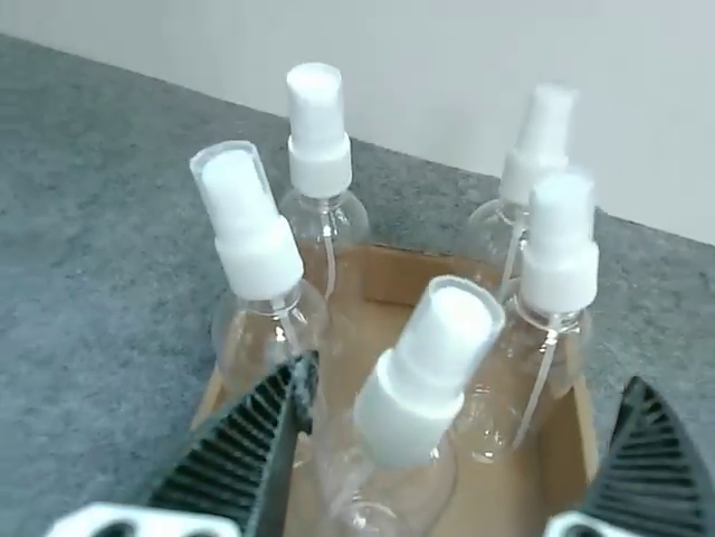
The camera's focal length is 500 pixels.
1. depth from camera for point (524, 291)
[mm] Answer in JSON.
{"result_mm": 162}
2. Does the gap between the lens and point (47, 439) exceed 100 millimetres? Answer in JSON.
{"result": true}
3. how much further back is point (152, 66) compared to point (200, 358)
[mm] Answer in JSON.
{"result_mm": 188}
